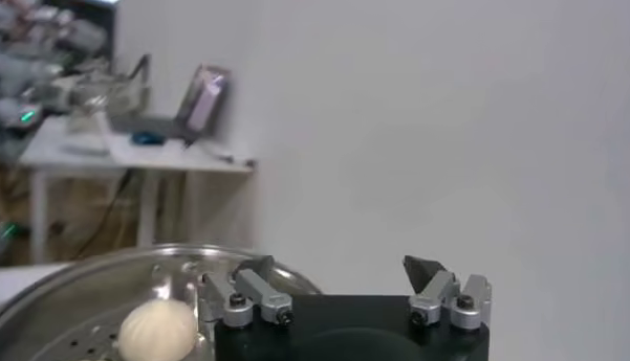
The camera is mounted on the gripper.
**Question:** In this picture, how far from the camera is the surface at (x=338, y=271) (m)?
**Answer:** 0.677m

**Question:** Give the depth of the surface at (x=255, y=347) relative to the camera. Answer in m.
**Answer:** 0.131m

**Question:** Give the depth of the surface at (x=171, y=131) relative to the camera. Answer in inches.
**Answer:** 46.2in

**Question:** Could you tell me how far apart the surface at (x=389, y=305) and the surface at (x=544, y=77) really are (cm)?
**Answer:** 35.9cm

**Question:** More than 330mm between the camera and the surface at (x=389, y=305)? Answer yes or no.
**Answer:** No

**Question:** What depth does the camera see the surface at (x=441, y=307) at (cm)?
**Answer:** 16.3cm

